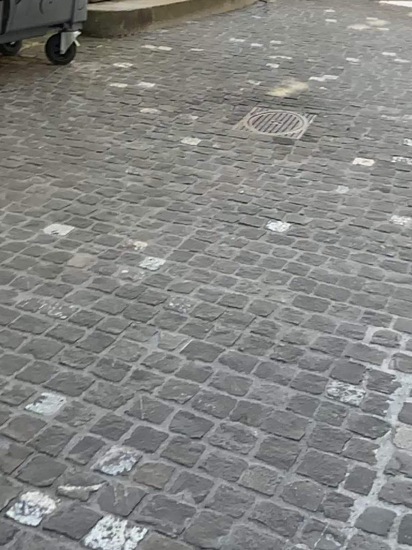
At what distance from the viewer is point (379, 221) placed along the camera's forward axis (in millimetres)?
3530

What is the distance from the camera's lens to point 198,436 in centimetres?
222

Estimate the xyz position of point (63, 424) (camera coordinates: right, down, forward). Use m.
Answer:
(-0.35, 0.36, 2.24)

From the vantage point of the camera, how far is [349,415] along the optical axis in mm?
2324

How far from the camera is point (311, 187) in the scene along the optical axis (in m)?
3.83

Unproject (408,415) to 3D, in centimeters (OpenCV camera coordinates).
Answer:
(53, 36, 233)

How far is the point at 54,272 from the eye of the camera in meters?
2.98

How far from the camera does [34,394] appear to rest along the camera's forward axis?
234 centimetres

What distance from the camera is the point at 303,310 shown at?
2824mm

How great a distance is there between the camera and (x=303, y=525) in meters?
1.95

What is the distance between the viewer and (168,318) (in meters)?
2.73

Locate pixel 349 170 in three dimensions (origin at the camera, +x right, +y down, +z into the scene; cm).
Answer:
(65, -47, 406)

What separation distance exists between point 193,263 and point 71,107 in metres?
2.01
